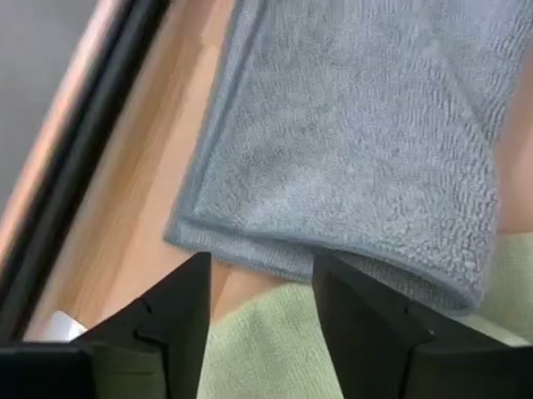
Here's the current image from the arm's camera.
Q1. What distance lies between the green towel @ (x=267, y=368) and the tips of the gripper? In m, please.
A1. ~0.092 metres

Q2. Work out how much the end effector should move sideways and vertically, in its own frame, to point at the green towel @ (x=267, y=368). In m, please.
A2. right 0.005 metres, then down 0.080 metres

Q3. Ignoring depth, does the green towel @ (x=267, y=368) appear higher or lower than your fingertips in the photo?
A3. lower

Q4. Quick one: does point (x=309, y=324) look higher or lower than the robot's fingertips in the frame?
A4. lower

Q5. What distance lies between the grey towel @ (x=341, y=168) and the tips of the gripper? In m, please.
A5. ~0.095 metres

